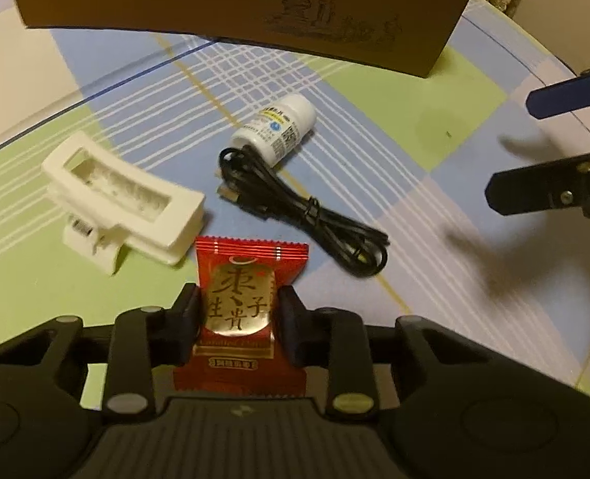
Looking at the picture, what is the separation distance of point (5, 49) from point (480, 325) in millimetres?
393

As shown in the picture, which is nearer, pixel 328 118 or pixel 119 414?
pixel 119 414

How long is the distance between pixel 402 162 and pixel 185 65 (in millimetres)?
160

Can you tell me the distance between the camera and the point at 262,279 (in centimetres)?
14.8

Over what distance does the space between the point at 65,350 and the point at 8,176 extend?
175mm

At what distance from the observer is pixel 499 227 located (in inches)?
8.92

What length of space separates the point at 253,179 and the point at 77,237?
0.302 ft

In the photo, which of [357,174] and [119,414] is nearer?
[119,414]

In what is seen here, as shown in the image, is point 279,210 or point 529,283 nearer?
point 279,210

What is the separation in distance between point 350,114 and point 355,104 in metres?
0.011

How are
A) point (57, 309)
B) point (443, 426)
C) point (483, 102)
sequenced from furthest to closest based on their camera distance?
point (483, 102)
point (57, 309)
point (443, 426)

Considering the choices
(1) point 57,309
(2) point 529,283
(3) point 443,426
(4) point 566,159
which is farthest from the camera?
(2) point 529,283

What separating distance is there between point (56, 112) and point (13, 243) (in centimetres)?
9.5

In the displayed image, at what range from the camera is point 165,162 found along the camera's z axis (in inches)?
8.12

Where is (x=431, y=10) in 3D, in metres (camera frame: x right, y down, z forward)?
(0.098, -0.150, 0.215)

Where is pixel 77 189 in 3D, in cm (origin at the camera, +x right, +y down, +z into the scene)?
(-10.1, -2.2, 15.8)

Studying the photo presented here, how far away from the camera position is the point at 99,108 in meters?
0.213

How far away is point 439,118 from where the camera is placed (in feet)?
0.848

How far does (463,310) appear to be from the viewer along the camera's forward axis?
0.652 ft

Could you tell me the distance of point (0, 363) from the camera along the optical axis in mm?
62

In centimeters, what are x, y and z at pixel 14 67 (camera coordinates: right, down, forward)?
(-21.0, -12.7, 21.2)

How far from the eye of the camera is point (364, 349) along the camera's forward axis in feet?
0.276

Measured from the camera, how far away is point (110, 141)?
0.674 ft
